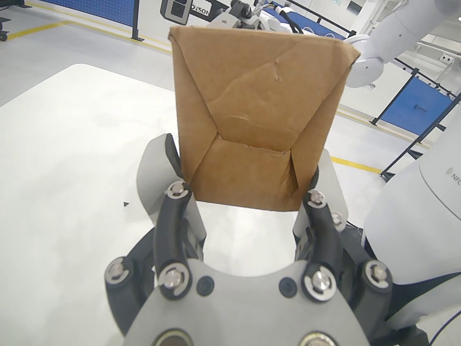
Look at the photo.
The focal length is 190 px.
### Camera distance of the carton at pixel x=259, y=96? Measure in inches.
3.4 inches

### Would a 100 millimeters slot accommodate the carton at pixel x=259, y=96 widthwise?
yes

